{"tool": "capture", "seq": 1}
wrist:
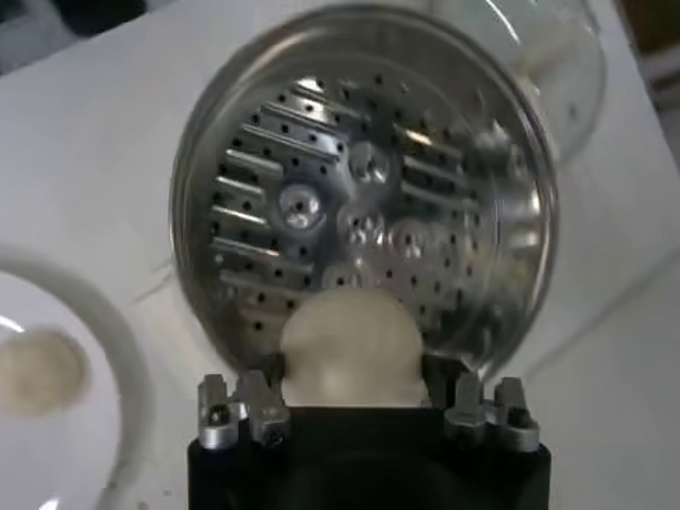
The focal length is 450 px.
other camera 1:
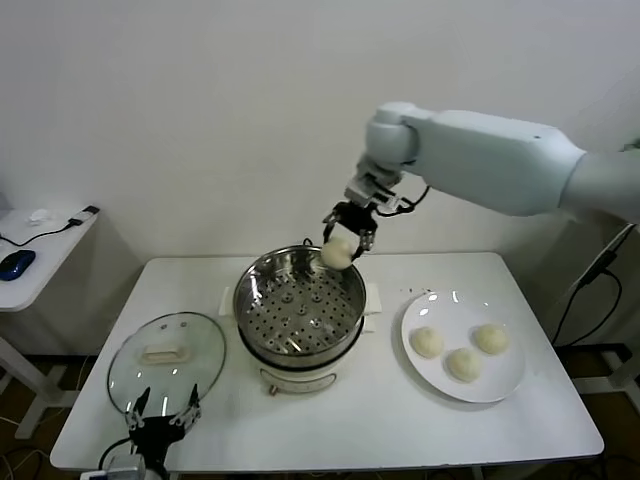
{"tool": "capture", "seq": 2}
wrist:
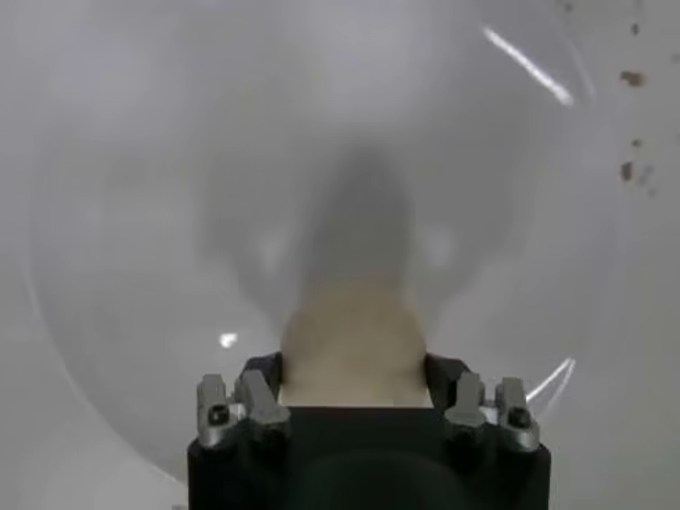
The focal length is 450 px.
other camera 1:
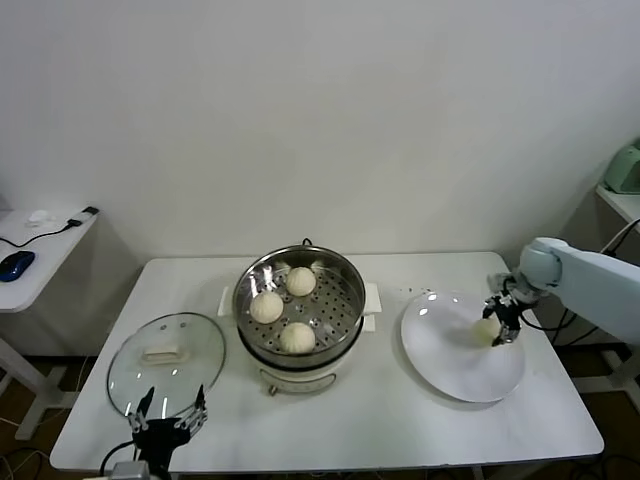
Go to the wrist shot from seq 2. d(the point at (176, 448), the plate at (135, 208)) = 13.4cm
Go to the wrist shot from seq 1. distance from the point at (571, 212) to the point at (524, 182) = 28.0cm
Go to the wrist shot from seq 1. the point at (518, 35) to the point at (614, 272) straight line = 34.5cm
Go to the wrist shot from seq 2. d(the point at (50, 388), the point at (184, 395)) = 7.6cm
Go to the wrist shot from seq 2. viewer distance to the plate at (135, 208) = 24.7cm
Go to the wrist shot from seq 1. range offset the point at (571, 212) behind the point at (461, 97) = 24.1cm
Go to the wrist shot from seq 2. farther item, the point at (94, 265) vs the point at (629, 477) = the point at (629, 477)
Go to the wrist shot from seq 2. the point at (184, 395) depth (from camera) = 25.3cm
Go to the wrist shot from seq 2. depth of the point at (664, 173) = 27.9cm
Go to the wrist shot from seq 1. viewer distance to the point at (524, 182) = 37.8cm
